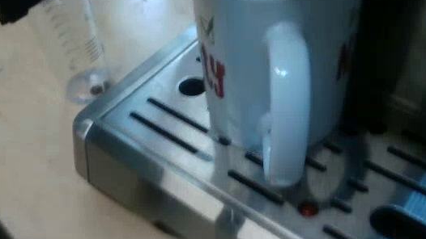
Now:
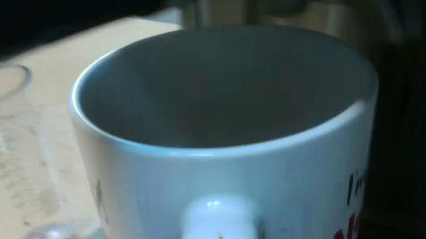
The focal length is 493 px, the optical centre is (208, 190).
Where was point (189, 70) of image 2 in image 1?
out of view
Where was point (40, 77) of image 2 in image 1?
out of view
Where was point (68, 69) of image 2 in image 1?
out of view
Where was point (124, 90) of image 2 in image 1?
out of view
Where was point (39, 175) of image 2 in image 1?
[84, 27]
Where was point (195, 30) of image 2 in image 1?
out of view
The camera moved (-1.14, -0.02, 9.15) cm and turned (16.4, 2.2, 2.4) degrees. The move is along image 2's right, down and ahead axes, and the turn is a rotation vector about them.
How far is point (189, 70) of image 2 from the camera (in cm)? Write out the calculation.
Same point in image 1: out of view, so can't triangulate
Depth ≈ 16.9 cm
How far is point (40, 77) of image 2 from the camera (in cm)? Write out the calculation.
Same point in image 1: out of view, so can't triangulate
Depth ≈ 54.8 cm
